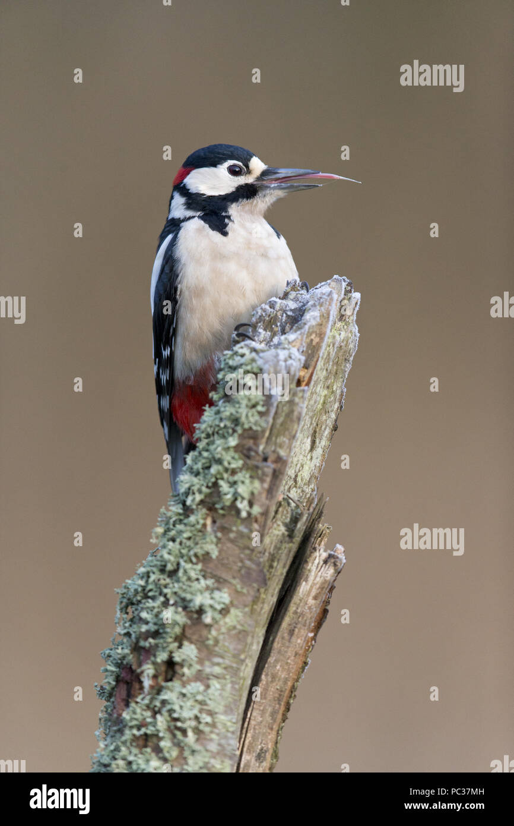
How much jaw opening does the woodpecker seen at (x=215, y=275) require? Tell me briefly.

Something like 69mm.

Find the depth of the woodpecker seen at (x=215, y=275). Answer in a sentence.

It's about 561mm away.

